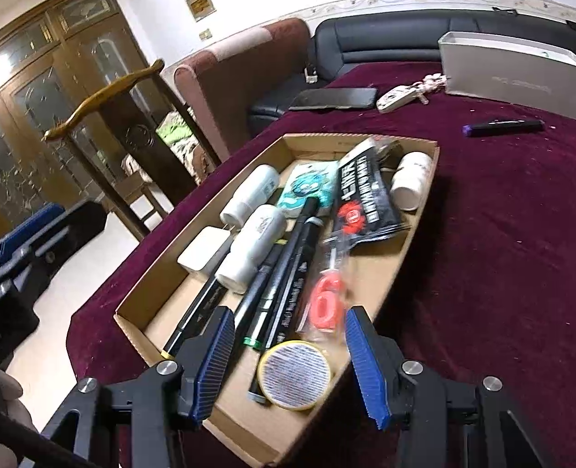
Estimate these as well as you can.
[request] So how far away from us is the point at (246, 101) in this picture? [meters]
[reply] 1.346 m
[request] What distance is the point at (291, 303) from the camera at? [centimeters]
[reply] 19.0 cm
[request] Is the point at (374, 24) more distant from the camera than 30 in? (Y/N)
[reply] Y
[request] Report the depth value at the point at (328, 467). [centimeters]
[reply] 12.3 cm
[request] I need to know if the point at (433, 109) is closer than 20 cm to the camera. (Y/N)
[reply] N
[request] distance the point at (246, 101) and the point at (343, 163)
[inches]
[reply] 50.1 in
